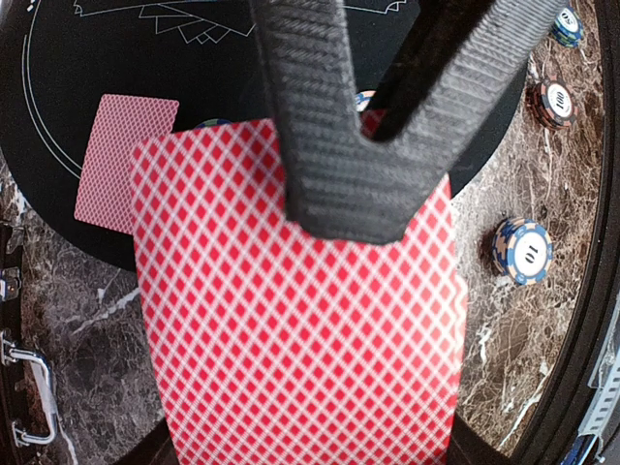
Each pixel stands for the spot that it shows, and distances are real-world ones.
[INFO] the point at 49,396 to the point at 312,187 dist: 11.8 in.
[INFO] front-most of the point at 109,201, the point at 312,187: The point at 312,187.
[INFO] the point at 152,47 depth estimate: 7.7 in.
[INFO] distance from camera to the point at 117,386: 8.2 in.
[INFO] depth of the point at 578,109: 7.6 in.
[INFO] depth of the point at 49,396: 7.9 in.
